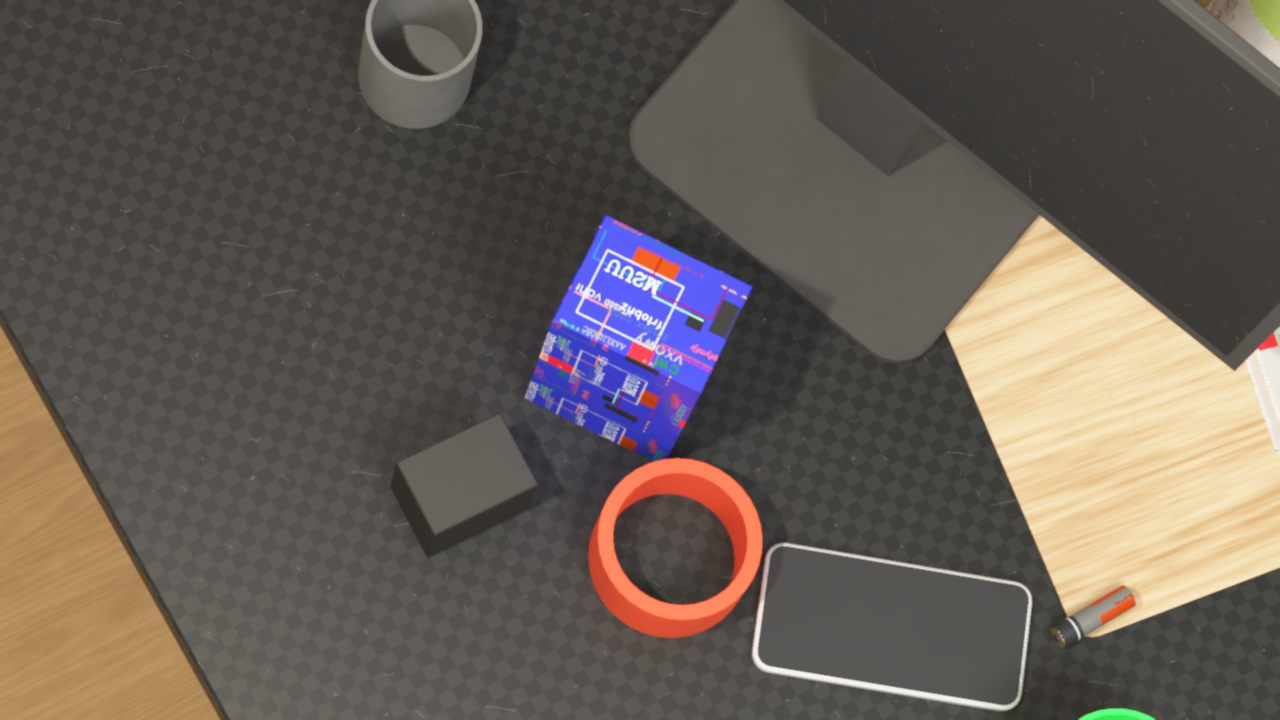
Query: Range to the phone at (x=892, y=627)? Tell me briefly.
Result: Around 217 centimetres.
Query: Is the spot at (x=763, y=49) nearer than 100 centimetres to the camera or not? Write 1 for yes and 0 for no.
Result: 0
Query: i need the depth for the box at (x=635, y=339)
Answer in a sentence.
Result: It's 204 centimetres away.
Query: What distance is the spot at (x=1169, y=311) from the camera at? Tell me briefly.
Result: About 210 centimetres from the camera.
